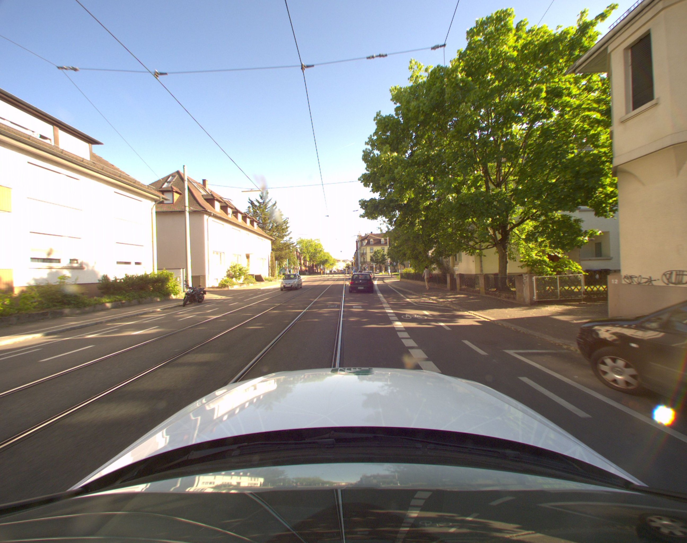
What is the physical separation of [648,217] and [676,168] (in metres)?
1.05

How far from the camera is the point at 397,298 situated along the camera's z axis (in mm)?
13757

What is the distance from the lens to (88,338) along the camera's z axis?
7.03 m

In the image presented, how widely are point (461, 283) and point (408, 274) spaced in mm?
13728

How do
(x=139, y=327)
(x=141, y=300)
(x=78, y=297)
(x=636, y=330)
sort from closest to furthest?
(x=636, y=330) < (x=139, y=327) < (x=78, y=297) < (x=141, y=300)

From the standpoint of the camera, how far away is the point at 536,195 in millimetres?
7623

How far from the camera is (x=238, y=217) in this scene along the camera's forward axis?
35.0 meters

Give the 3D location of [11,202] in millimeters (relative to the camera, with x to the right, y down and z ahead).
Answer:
(-12914, -2557, 9856)

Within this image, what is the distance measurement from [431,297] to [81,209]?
61.2ft

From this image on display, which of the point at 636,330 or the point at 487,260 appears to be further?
the point at 487,260

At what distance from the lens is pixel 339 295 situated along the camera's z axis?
15765 millimetres

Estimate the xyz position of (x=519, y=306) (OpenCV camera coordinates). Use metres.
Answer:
(6.37, 1.34, 9.55)

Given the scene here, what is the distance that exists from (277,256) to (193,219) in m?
25.6

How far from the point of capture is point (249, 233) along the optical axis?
36193mm

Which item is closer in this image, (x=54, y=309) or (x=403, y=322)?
(x=403, y=322)

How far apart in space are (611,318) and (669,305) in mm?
583

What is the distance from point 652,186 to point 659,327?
5308mm

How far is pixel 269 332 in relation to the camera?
21.9ft

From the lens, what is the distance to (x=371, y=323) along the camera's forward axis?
7463 millimetres

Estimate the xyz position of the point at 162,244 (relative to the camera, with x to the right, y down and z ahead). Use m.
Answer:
(-17.84, -2.39, 24.61)

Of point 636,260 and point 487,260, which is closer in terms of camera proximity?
point 636,260

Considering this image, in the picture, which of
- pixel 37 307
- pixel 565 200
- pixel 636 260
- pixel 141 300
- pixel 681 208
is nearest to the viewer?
pixel 681 208

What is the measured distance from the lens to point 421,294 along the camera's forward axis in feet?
51.6
